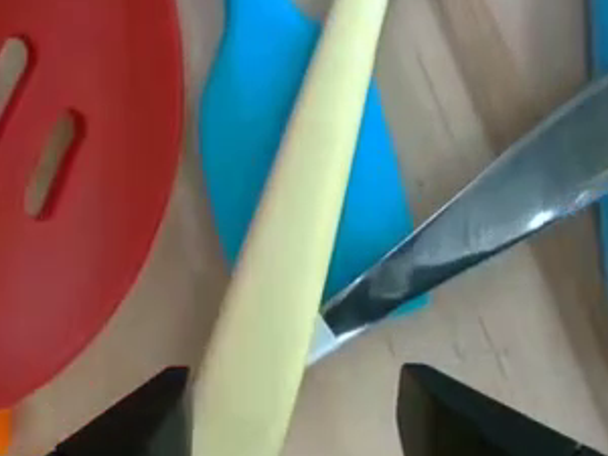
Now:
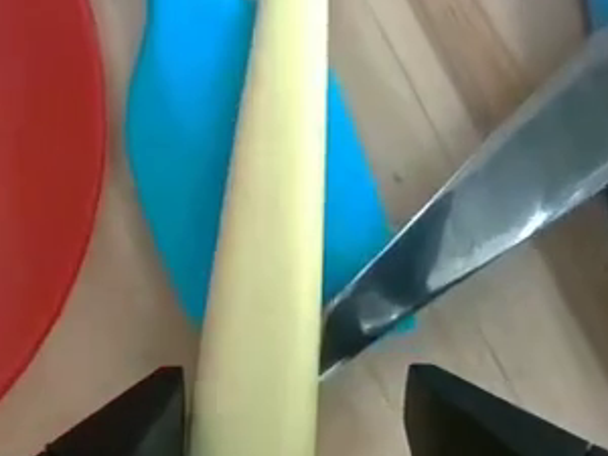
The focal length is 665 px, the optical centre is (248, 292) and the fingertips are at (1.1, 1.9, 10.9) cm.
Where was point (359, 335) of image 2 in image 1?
[377, 307]
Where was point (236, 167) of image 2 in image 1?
[276, 170]
